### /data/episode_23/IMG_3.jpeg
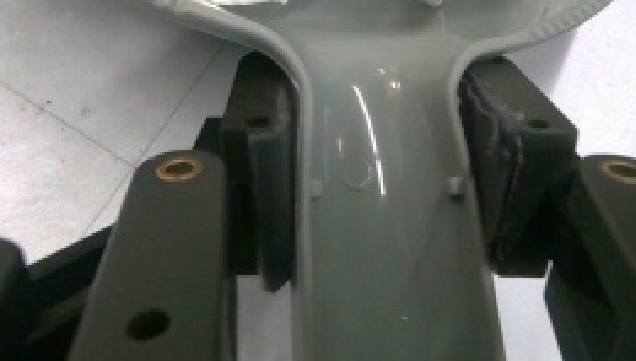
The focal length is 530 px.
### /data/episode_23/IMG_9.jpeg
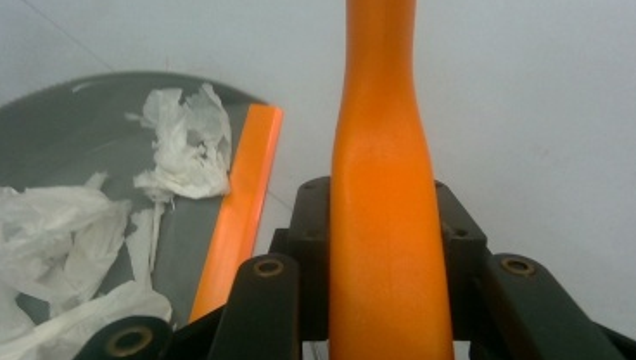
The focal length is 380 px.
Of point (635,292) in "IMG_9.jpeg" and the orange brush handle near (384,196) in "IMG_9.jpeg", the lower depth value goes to the orange brush handle near (384,196) in "IMG_9.jpeg".
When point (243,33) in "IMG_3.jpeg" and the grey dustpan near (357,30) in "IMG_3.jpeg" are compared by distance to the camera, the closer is point (243,33) in "IMG_3.jpeg".
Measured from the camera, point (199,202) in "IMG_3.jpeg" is 6.7 centimetres away.
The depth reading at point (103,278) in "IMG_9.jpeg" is 17.5 centimetres.
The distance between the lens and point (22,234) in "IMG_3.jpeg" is 10.0 centimetres.
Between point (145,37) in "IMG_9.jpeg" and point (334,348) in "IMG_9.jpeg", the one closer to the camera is point (334,348) in "IMG_9.jpeg".
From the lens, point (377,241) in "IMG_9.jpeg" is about 7.4 centimetres away.
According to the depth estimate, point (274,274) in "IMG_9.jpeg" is 7.1 centimetres from the camera.
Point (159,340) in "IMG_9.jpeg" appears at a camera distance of 5.9 centimetres.
